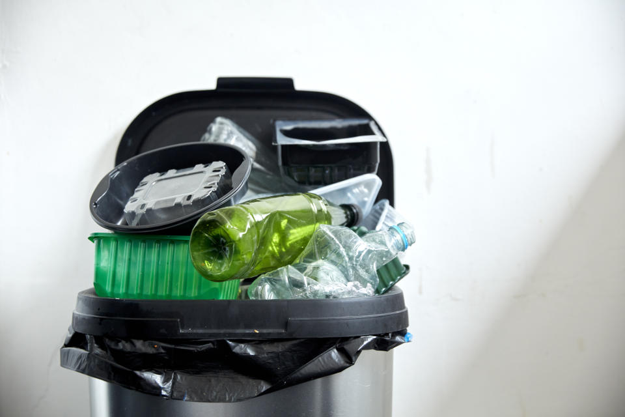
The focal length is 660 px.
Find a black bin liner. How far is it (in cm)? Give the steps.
Position in the image: (227, 343)
Edge pixels: (60, 351), (404, 333)
Size in pixels = sqrt((404 - 60)^2 + (351 - 333)^2) = 344 px
Real size: about 41.0 cm
Distance = focal length * real size / size in pixels = 660 * 41.0 / 344 = 78.7 cm
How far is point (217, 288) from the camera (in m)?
0.845
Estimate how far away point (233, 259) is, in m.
0.789
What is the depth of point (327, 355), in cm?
78.2
